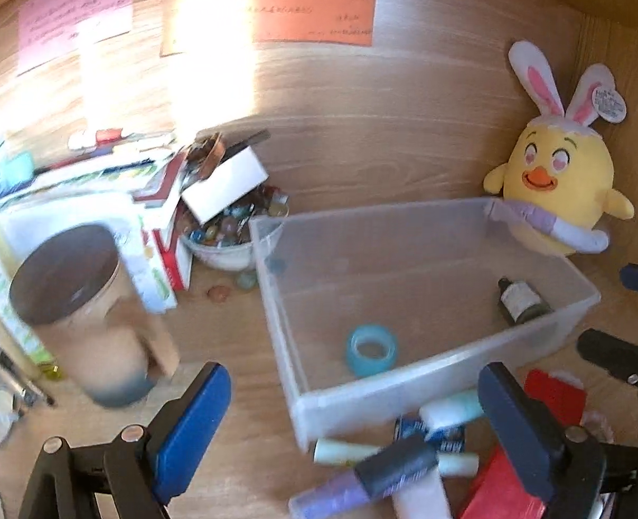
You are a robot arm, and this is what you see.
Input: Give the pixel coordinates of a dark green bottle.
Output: (x=519, y=300)
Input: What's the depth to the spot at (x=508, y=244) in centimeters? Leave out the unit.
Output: 30.0
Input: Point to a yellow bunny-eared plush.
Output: (x=558, y=199)
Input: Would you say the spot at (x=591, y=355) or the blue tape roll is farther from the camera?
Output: blue tape roll
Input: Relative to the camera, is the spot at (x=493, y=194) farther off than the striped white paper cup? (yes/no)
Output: no striped white paper cup in view
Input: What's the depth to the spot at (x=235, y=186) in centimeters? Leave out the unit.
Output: 27.2
